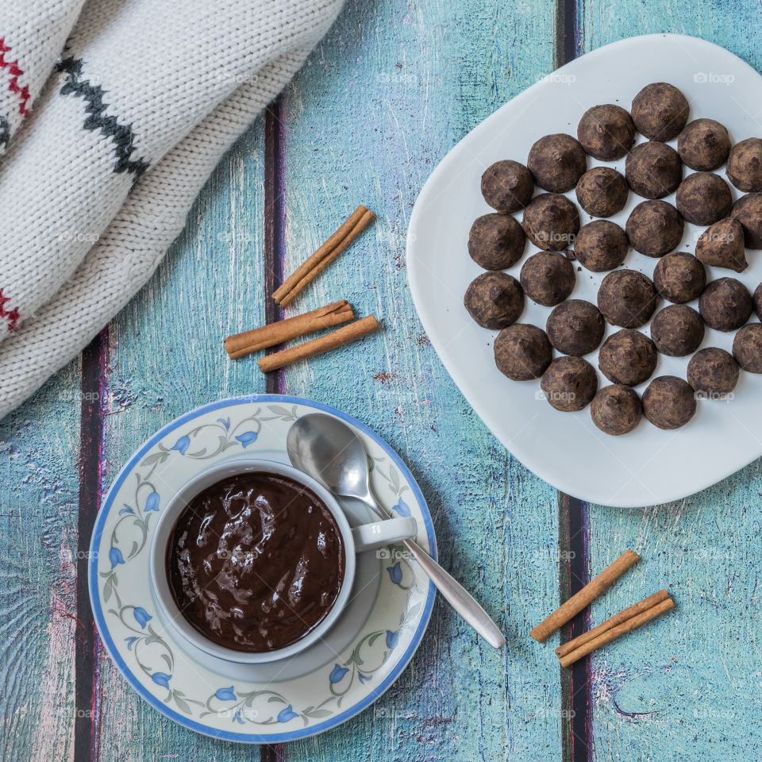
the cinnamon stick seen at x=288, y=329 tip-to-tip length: 6.3 centimetres.
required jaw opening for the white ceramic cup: 8.2 centimetres.
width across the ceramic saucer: 15.4 centimetres.
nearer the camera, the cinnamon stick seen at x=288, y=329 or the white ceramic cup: The white ceramic cup.
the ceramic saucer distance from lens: 46.9 centimetres.
